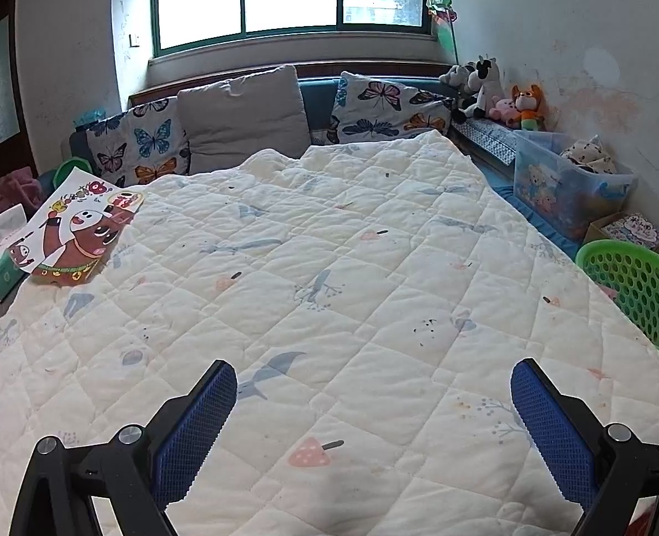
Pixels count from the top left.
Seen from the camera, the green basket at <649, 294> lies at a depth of 41.0 centimetres.
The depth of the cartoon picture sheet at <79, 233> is 43.9 centimetres.
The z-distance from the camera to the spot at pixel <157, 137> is 143.7 centimetres.
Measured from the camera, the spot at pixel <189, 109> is 142.7 centimetres away.
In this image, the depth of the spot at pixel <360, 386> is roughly 24.6 centimetres.
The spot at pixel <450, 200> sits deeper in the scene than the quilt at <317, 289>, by 13.7 centimetres.
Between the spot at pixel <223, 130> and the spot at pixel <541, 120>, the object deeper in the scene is the spot at pixel <223, 130>.
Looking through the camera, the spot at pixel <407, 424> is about 21.7 centimetres away.
